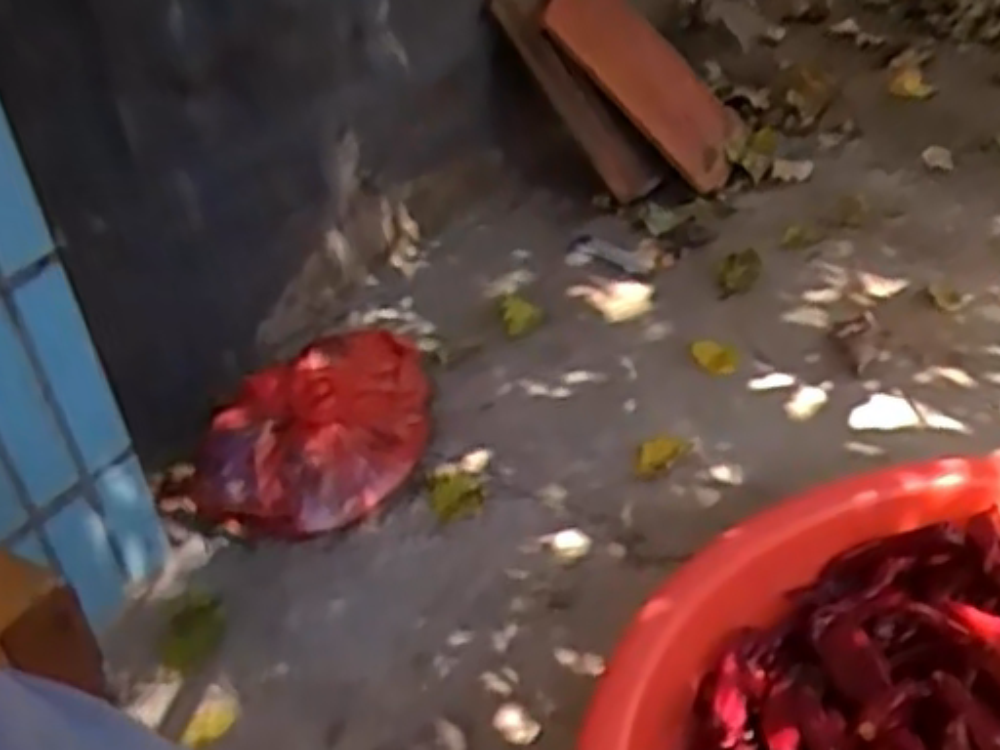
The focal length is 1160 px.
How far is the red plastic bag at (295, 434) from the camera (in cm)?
123.3
